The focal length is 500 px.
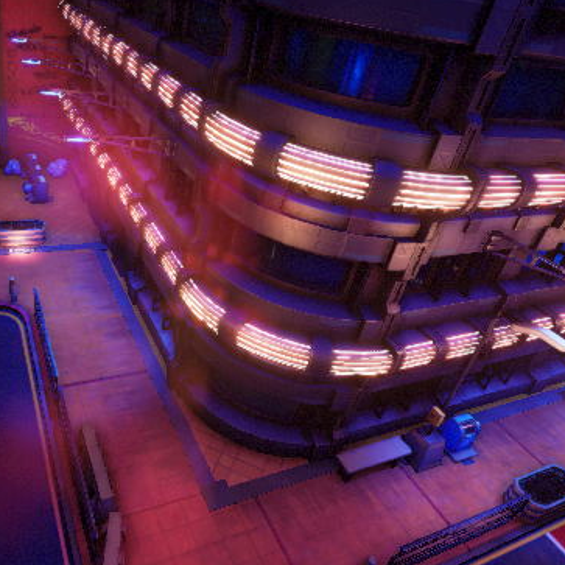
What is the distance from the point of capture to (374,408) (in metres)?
17.1

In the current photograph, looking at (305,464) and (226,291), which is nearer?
(226,291)

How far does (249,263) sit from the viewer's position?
13.4 meters

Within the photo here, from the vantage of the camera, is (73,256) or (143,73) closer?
(143,73)

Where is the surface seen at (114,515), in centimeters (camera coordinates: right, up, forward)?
(-408, -560, 1149)

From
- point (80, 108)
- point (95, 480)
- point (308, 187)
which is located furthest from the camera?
point (80, 108)

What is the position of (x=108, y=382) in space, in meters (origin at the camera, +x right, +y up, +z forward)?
(-5.93, -3.35, 16.07)

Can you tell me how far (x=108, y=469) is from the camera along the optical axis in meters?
13.4

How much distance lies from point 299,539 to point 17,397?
943cm

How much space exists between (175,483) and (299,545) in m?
3.66

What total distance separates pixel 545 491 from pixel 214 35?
16.1 m

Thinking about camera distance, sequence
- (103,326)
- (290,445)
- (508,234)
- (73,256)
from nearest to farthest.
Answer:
(508,234) → (290,445) → (103,326) → (73,256)

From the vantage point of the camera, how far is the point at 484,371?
19.6m

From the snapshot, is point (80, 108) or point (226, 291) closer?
point (226, 291)

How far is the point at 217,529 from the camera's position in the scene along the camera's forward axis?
12896mm

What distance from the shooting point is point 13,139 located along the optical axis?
27.4 meters

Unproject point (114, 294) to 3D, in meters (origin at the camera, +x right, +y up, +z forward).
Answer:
(-7.15, -0.52, 20.11)

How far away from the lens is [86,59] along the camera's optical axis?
22839 millimetres

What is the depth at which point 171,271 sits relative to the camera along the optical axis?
1448cm

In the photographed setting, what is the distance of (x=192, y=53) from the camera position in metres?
13.5

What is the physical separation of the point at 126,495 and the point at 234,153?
30.7ft

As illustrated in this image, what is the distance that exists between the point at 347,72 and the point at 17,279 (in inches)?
622

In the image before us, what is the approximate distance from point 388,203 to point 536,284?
29.3 feet
